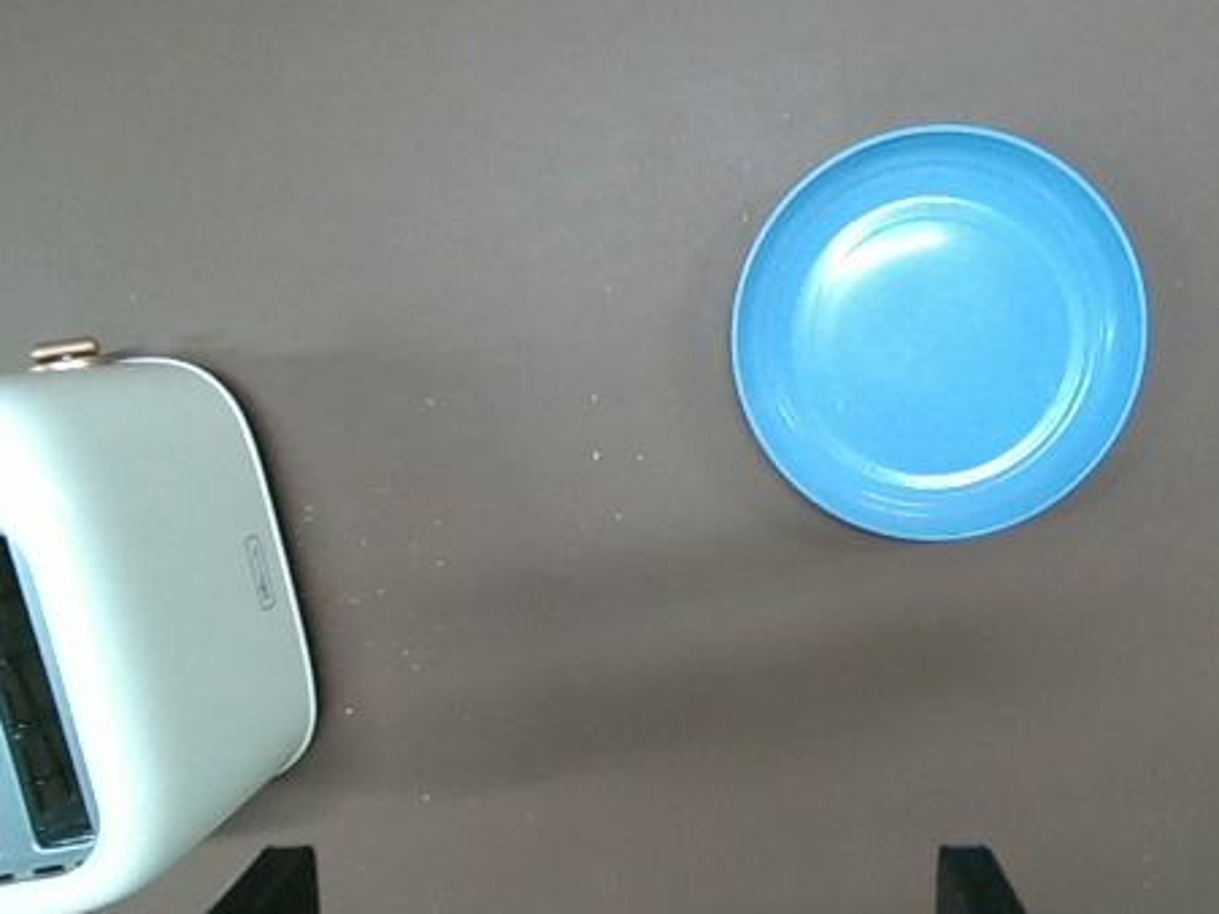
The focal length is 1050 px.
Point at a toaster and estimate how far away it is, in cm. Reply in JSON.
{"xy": [68, 655], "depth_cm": 40.2}
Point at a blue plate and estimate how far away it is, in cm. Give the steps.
Pixel: (939, 323)
Edge pixels: (791, 481), (1088, 184)
Apparent span = sqrt((1088 - 791)**2 + (481 - 184)**2) = 420 px
Real span ~ 19.8 cm
Depth = focal length * real span / apparent span = 1050 * 19.8 / 420 = 49.5 cm
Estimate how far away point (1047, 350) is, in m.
0.517
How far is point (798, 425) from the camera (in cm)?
52.5
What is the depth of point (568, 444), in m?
0.545
